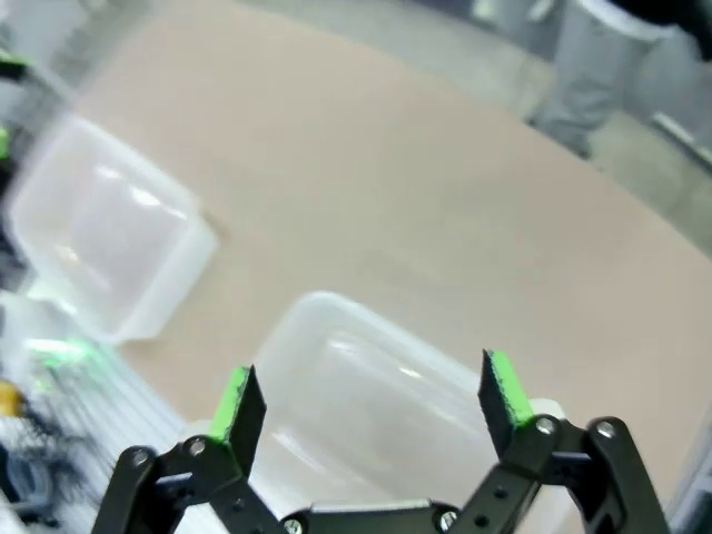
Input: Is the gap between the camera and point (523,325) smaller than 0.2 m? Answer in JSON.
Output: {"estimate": false}
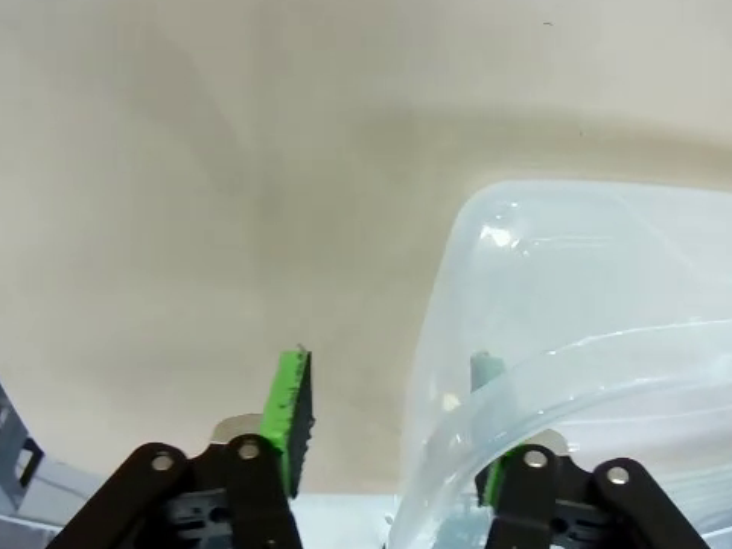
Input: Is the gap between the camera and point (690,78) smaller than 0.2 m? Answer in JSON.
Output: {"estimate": true}
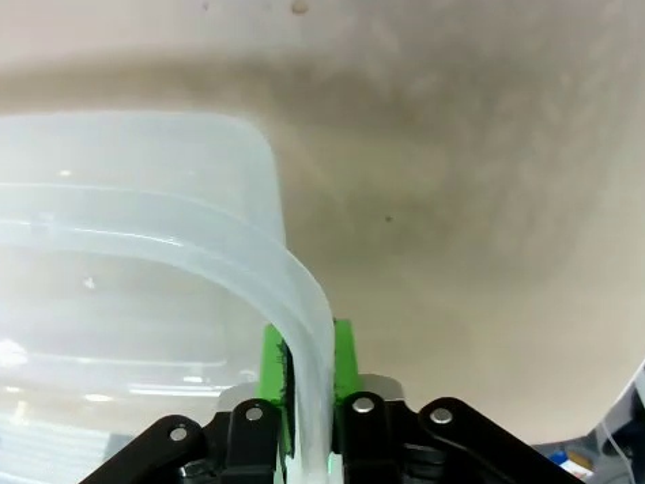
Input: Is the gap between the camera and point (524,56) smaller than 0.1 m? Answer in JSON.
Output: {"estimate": false}
